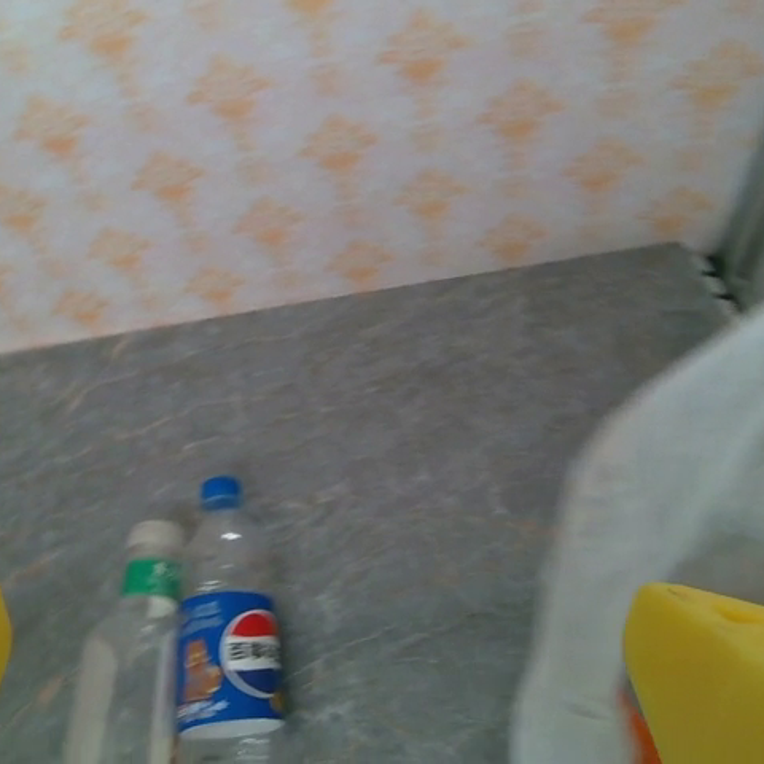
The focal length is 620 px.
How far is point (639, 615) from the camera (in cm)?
9.0
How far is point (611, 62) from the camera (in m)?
0.449
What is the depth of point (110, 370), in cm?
62.0
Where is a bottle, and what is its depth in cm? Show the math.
Pixel: (121, 717)
Opposite edges: (86, 641), (174, 644)
Size in pixels = sqrt((174 - 86)^2 + (644 - 641)^2) = 88 px
Real size: about 5.8 cm
Distance from the camera = focal length * real size / size in pixels = 620 * 5.8 / 88 = 40.9 cm
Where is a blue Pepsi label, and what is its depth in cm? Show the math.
Pixel: (228, 656)
Opposite edges: (224, 592), (230, 719)
Size in pixels = sqrt((230 - 224)^2 + (719 - 592)^2) = 127 px
Real size: about 7.4 cm
Distance from the camera = focal length * real size / size in pixels = 620 * 7.4 / 127 = 36.1 cm
